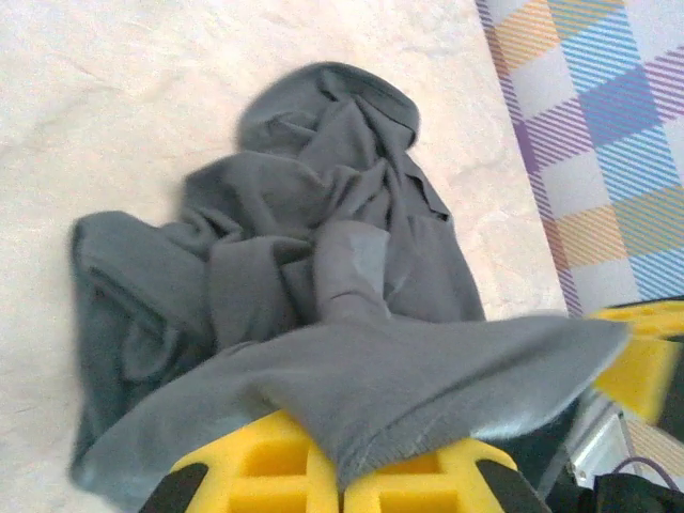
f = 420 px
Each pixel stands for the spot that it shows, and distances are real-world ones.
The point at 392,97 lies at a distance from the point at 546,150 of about 397 mm.
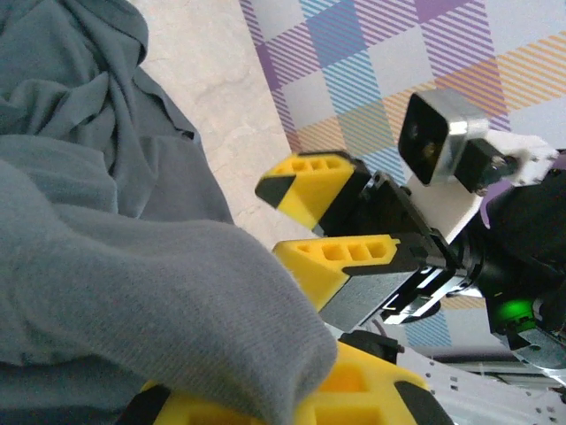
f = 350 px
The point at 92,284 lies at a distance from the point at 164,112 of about 351 mm.
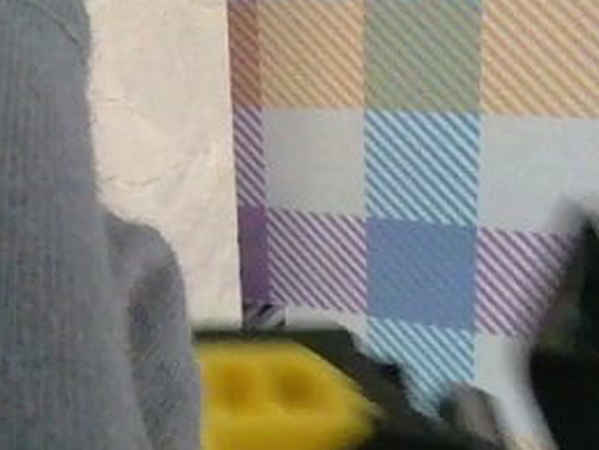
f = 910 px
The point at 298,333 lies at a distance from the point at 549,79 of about 517 mm.
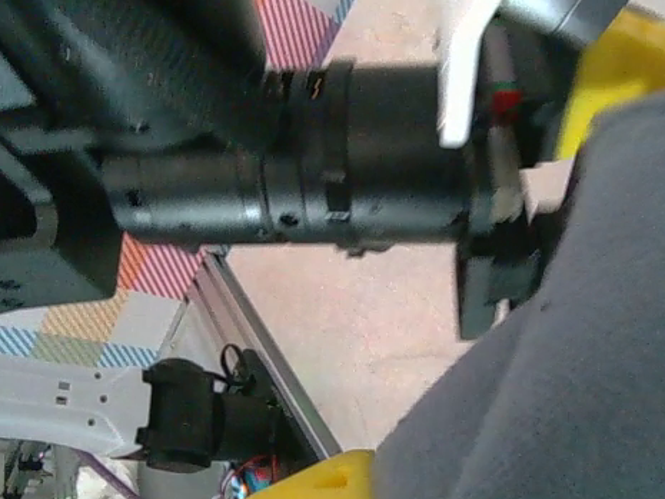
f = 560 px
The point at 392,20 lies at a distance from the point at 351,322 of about 315 mm.
